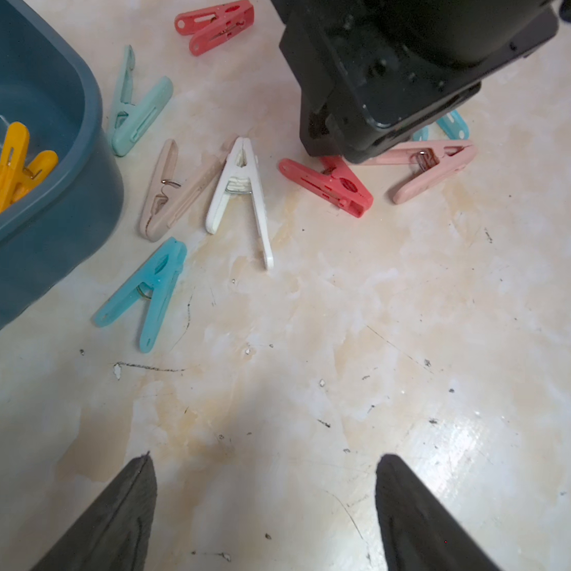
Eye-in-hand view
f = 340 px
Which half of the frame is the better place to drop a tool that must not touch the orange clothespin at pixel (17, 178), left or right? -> right
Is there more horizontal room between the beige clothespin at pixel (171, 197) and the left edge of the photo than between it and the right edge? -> no
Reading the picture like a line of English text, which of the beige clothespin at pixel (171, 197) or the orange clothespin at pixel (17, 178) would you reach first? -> the orange clothespin
